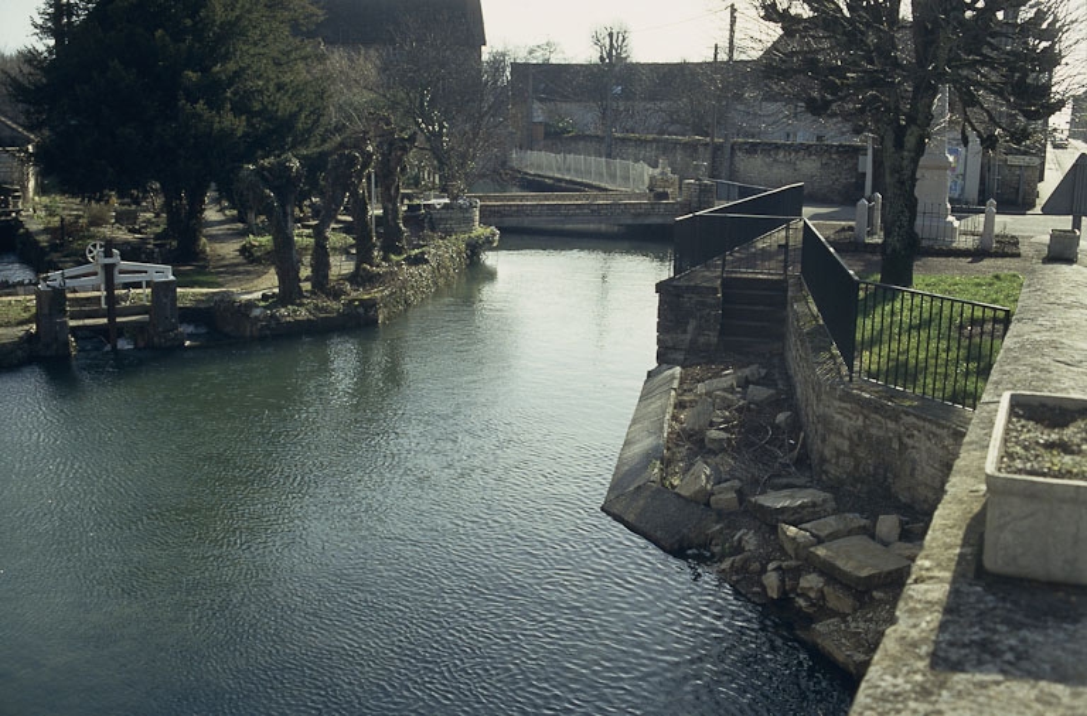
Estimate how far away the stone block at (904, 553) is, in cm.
1009.4
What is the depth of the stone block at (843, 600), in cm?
982.0
